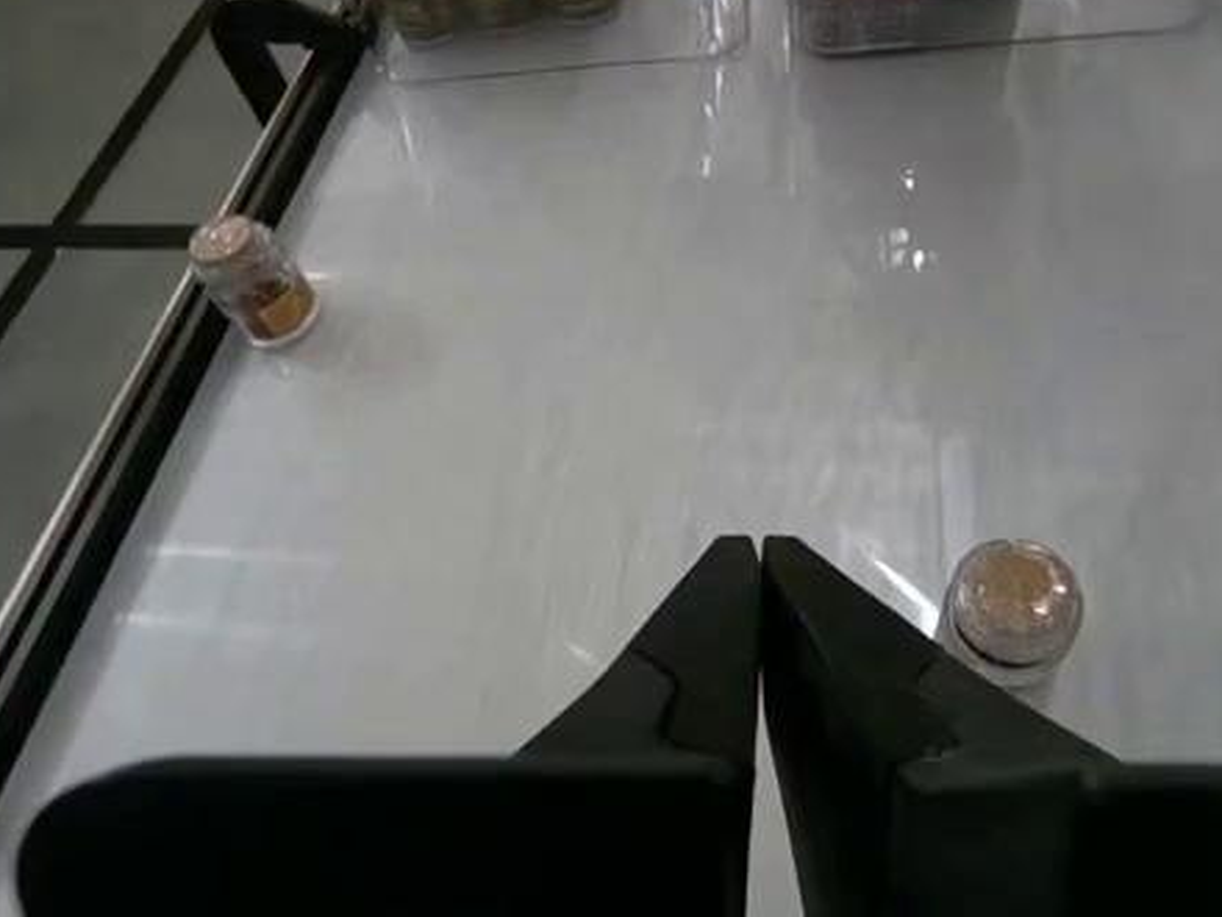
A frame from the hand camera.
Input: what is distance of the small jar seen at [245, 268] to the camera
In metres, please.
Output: 0.410 metres
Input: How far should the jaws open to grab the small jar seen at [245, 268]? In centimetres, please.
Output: 4.0 centimetres
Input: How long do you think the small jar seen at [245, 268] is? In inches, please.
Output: 2.5 inches
